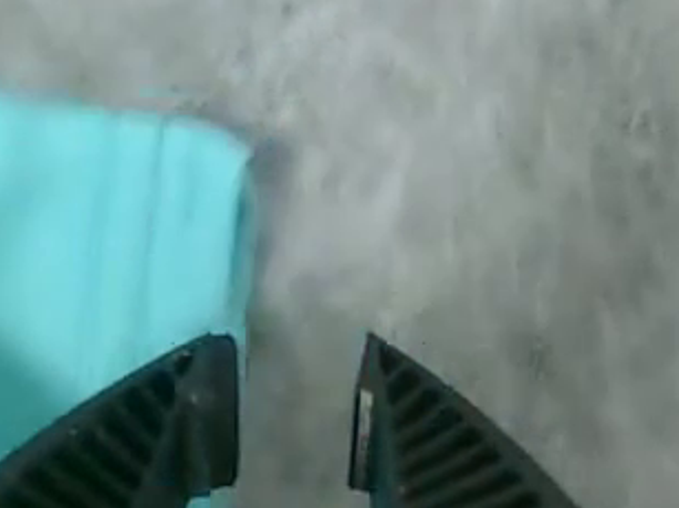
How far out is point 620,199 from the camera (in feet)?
0.541

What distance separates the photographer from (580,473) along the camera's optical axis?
0.553 feet

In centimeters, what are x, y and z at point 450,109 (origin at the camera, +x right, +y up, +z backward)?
(1.7, 2.2, -15.4)

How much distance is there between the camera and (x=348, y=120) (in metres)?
0.149

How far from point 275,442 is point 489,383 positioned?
0.036 meters

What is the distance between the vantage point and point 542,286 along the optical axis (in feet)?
0.533

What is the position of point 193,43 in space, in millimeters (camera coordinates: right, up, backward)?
(-21, 30, -141)

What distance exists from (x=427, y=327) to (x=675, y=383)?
46 mm

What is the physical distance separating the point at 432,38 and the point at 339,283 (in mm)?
40

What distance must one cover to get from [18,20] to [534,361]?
0.311 feet

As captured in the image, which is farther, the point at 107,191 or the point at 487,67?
the point at 487,67

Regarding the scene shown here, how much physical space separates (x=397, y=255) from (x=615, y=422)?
0.160 ft

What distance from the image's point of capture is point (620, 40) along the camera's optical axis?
0.531ft

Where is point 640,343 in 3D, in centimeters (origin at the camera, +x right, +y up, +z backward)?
(5.0, -1.5, -16.9)

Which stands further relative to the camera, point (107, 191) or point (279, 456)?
point (279, 456)

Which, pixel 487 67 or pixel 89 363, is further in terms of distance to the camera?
pixel 487 67

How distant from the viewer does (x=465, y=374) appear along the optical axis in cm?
16.0

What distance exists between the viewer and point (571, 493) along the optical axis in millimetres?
169

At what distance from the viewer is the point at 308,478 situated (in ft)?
0.506

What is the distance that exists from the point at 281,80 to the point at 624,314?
2.74 inches

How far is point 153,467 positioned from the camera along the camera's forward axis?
0.106m
